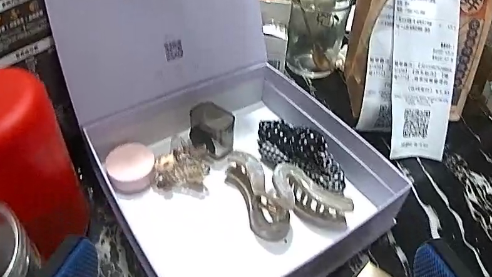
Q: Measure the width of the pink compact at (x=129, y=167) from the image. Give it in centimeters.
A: 4.9 cm
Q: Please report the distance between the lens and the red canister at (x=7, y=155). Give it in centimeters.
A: 21.0 cm
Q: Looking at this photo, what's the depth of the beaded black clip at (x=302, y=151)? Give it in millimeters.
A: 362 mm
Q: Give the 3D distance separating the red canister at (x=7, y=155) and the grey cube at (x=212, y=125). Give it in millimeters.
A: 204 mm
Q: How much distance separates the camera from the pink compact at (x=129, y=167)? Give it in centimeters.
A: 35.4 cm
